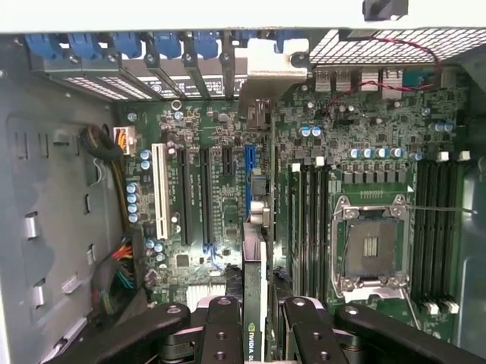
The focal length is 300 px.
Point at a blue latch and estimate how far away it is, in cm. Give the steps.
Position in the image: (84, 45)
Edge pixels: (71, 47), (99, 47)
Size in the image = 99 - 71 = 28 px
Physical size ≈ 1.3 cm
Depth = focal length * physical size / size in the image = 300 * 1.3 / 28 = 13.9 cm
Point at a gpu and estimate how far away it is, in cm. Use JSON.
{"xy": [258, 274], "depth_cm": 13.1}
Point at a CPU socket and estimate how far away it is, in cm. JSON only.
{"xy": [370, 245], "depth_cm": 29.0}
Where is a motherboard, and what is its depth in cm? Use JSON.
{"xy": [228, 128], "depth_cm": 27.3}
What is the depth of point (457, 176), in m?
0.283
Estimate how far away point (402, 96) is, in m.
0.274
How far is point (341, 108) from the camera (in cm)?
26.1
